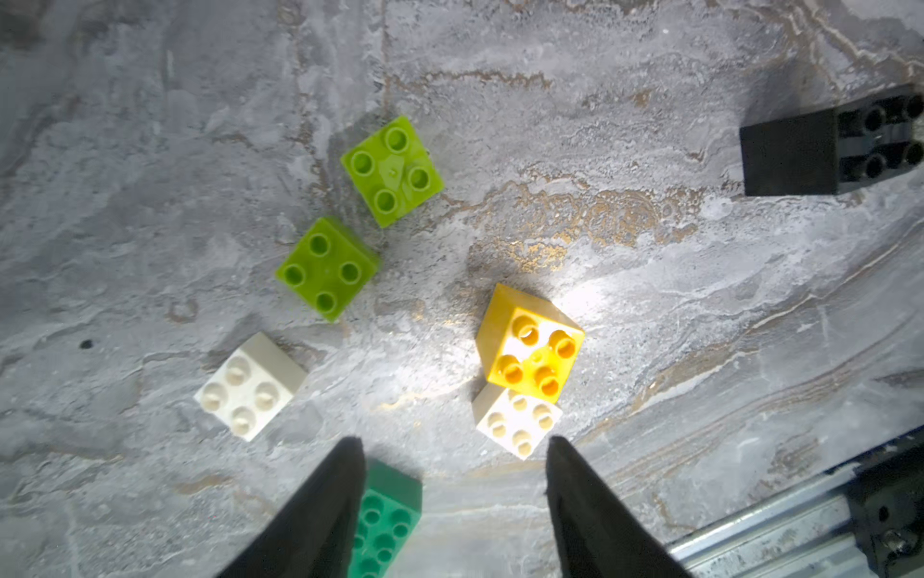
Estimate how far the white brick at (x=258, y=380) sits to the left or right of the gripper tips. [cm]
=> left: 9 cm
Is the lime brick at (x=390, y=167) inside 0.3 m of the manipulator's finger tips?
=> yes
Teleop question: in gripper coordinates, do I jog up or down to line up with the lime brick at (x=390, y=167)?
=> up
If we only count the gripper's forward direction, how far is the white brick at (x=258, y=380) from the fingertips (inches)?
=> ~2 in
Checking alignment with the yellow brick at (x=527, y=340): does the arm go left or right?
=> right
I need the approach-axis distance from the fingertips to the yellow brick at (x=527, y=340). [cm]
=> ~4 cm
